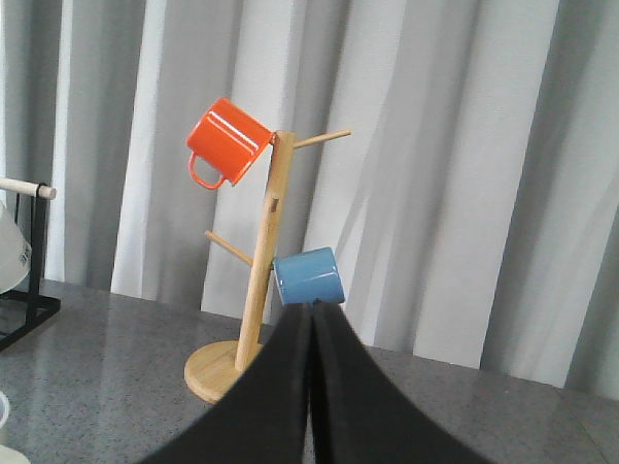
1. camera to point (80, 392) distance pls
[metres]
0.525 m.
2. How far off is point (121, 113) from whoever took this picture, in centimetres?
Roughly 72.8 cm from the viewpoint.
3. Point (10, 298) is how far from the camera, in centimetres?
Looks like 66.8 cm.
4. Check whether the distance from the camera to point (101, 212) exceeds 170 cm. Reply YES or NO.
NO.
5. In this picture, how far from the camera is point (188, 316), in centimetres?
The depth is 73.0 cm.
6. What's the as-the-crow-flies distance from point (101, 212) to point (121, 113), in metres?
Just about 0.150 m.
